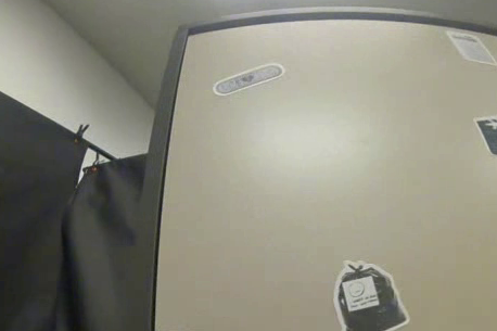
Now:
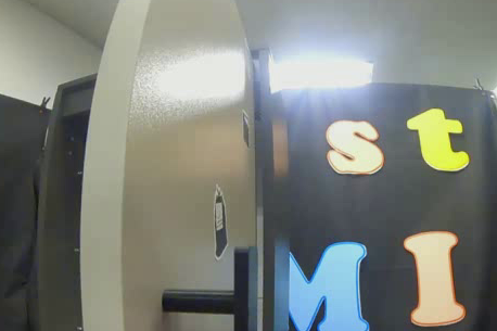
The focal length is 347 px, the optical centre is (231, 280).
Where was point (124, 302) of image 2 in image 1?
moved
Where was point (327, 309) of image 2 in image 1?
out of view
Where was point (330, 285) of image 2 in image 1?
out of view
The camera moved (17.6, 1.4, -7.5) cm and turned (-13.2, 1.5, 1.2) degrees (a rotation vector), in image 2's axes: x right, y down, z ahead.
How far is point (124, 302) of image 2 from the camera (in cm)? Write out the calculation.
Same point in image 1: it moved, so can't triangulate
Depth ≈ 10.9 cm
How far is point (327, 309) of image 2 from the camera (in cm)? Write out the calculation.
Same point in image 1: out of view, so can't triangulate
Depth ≈ 95.7 cm
